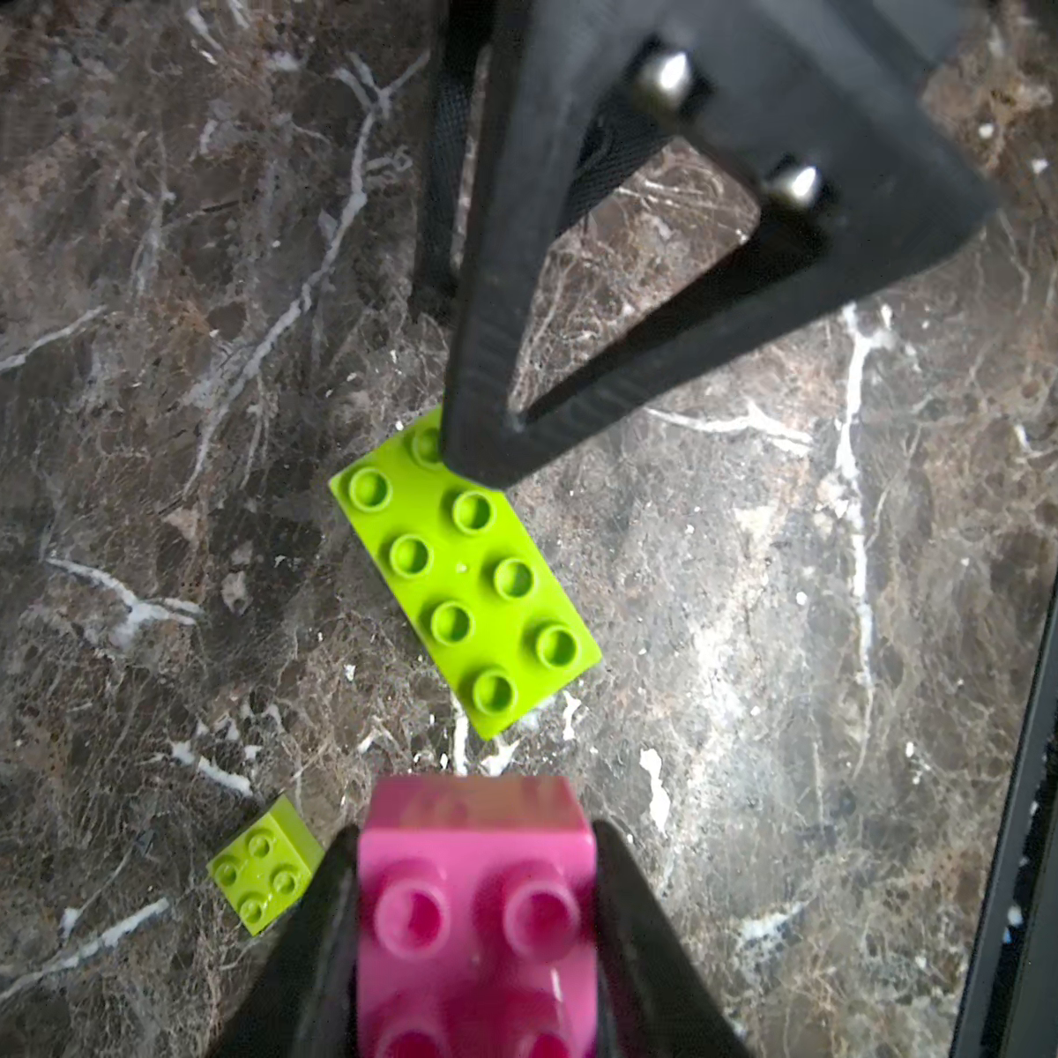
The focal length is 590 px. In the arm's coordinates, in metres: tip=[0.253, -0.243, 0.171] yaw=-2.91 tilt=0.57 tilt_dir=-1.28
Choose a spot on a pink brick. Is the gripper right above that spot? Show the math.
Pink brick: at (474, 975)
Spot straight below the gripper: (463, 849)
Gap right in the image ≈ 0.003 m
Gap up in the image ≈ -0.007 m
Image right, in the arm's axes = (cos(yaw), sin(yaw)) = (cos(-2.91), sin(-2.91)) = (-0.973, -0.230)
Image up, in the arm's axes = (-sin(yaw), cos(yaw)) = (0.230, -0.973)
Move = gap right * image right + gap up * image up = 0.003 * (-0.973, -0.230) + (-0.007) * (0.230, -0.973) = (-0.005, 0.006) m
Target = tip + move = (0.253, -0.243) + (-0.005, 0.006) = (0.248, -0.237) m
Length of the move = sqrt((-0.005)^2 + 0.006^2) = 0.008 m
Lined up (within 0.02 m)? 0.008 < 0.02, so yes
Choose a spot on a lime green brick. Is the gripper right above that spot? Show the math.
Lime green brick: at (463, 567)
Spot straight below the gripper: (463, 849)
Gap right in the image ≈ 0.000 m
Gap up in the image ≈ 0.042 m
Image right, in the arm's axes = (cos(yaw), sin(yaw)) = (cos(-2.91), sin(-2.91)) = (-0.973, -0.230)
Image up, in the arm's axes = (-sin(yaw), cos(yaw)) = (0.230, -0.973)
Move = gap right * image right + gap up * image up = 0.000 * (-0.973, -0.230) + 0.042 * (0.230, -0.973) = (0.010, -0.041) m
Target = tip + move = (0.253, -0.243) + (0.010, -0.041) = (0.263, -0.284) m
Length of the move = sqrt(0.010^2 + (-0.041)^2) = 0.042 m
Lined up (within 0.02 m)? 0.042 >= 0.02, so no
